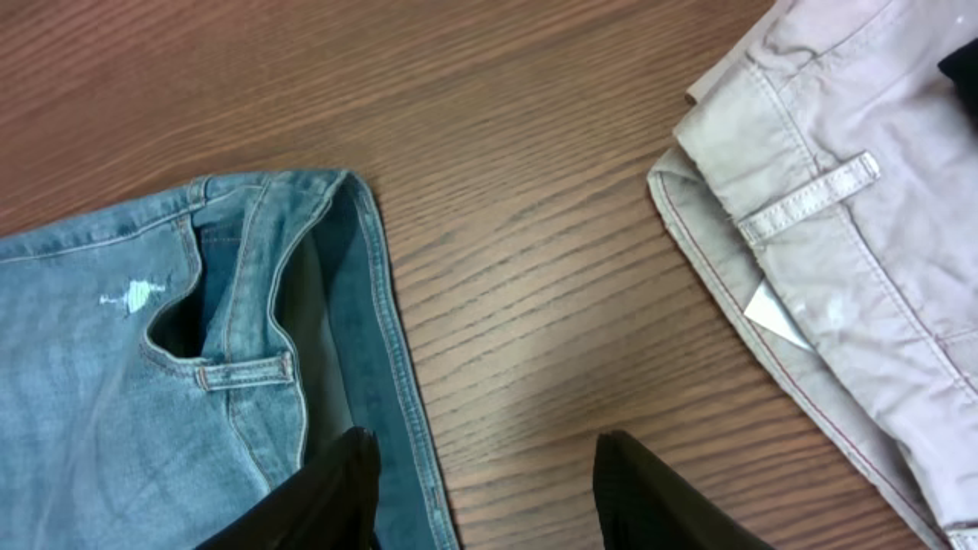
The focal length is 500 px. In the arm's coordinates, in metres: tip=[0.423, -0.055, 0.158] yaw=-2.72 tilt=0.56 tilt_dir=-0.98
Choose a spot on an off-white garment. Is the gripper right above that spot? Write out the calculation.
Off-white garment: pixel (822, 203)
Where the gripper would land: (518, 379)
Error right in the image ≈ 0.125 m
Error up in the image ≈ 0.076 m
Image right, in the arm's axes = (cos(yaw), sin(yaw)) = (cos(-2.72), sin(-2.72)) = (-0.912, -0.409)
Image up, in the arm's axes = (-sin(yaw), cos(yaw)) = (0.409, -0.912)
Move = error right * image right + error up * image up = 0.125 * (-0.912, -0.409) + 0.076 * (0.409, -0.912) = (-0.083, -0.120) m
Goal = tip + move = (0.423, -0.055) + (-0.083, -0.120) = (0.340, -0.175) m
Distance to move = sqrt((-0.083)^2 + (-0.120)^2) = 0.146 m
Lined up (within 0.02 m)? 0.146 >= 0.02, so no
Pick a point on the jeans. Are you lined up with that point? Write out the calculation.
Jeans: pixel (158, 289)
Where the gripper would land: (518, 379)
Error right in the image ≈ -0.213 m
Error up in the image ≈ 0.048 m
Image right, in the arm's axes = (cos(yaw), sin(yaw)) = (cos(-2.72), sin(-2.72)) = (-0.912, -0.409)
Image up, in the arm's axes = (-sin(yaw), cos(yaw)) = (0.409, -0.912)
Move = error right * image right + error up * image up = -0.213 * (-0.912, -0.409) + 0.048 * (0.409, -0.912) = (0.214, 0.043) m
Goal = tip + move = (0.423, -0.055) + (0.214, 0.043) = (0.637, -0.012) m
Distance to move = sqrt(0.214^2 + 0.043^2) = 0.218 m
Lined up (within 0.02 m)? 0.218 >= 0.02, so no
